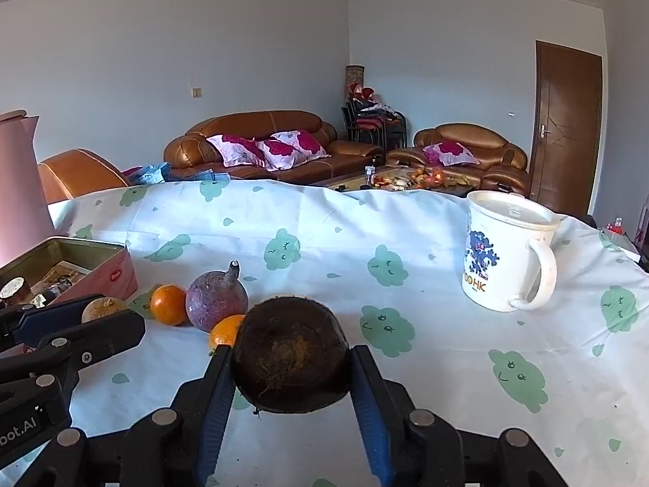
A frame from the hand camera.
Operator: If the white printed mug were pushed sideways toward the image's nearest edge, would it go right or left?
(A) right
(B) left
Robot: (A) right
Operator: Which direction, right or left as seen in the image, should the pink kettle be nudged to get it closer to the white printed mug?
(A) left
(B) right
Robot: (B) right
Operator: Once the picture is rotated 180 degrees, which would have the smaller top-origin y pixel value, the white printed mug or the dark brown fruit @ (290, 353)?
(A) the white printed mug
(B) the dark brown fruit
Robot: (B) the dark brown fruit
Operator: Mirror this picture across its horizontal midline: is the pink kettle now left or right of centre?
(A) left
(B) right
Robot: (A) left
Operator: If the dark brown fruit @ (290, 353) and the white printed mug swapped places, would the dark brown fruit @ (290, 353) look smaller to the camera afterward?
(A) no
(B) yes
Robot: (B) yes
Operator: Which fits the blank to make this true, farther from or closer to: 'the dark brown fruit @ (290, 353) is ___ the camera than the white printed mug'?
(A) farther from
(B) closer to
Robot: (B) closer to
